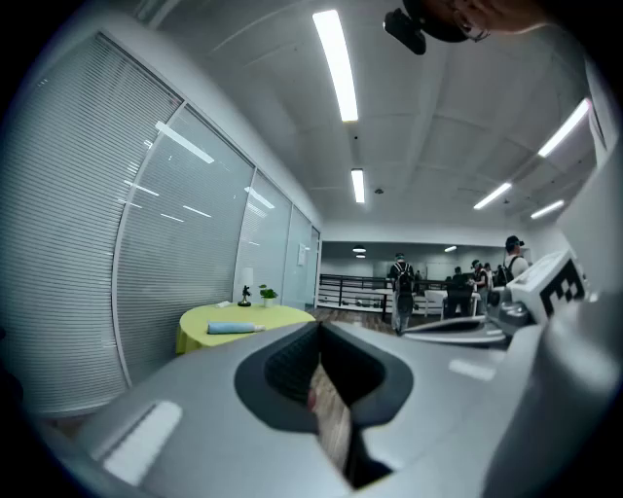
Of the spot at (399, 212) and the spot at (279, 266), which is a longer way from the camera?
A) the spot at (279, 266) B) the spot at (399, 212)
B)
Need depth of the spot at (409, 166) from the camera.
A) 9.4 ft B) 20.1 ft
A)
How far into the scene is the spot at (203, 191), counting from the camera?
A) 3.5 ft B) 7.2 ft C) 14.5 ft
A)
